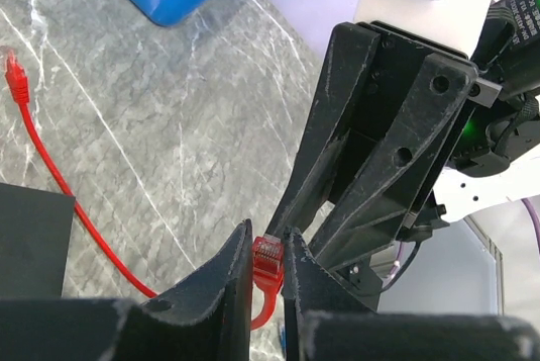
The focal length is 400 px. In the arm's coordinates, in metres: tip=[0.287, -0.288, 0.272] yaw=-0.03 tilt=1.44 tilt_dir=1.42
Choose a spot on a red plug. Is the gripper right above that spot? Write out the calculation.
Red plug: pixel (16, 76)
Spot straight below the gripper: (271, 234)
Gap right in the picture ~ -0.104 m
Gap up in the picture ~ 0.199 m
Picture right, in the arm's axes = (cos(yaw), sin(yaw)) = (cos(-0.03), sin(-0.03)) = (1.000, -0.030)
Picture up, in the arm's axes = (-sin(yaw), cos(yaw)) = (0.030, 1.000)
Move = gap right * picture right + gap up * picture up = -0.104 * (1.000, -0.030) + 0.199 * (0.030, 1.000) = (-0.098, 0.202) m
New position = tip + move = (0.287, -0.288) + (-0.098, 0.202) = (0.189, -0.086) m
Distance to move = sqrt((-0.098)**2 + 0.202**2) = 0.225 m
Lined up (within 0.02 m)? 0.225 >= 0.02, so no
